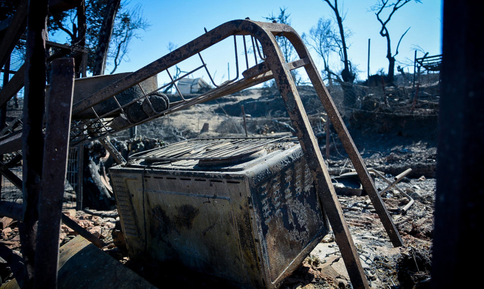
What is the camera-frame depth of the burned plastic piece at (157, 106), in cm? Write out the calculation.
Edges: (143, 110), (168, 97)
Real span across the line of sight ≈ 30.2 cm
Span in the image = √((168 − 143)² + (110 − 97)²) = 28 px
Focal length ≈ 270 px
Distance = focal length × real span ÷ span in the image = 270 × 30.2 ÷ 28 = 291.2 cm
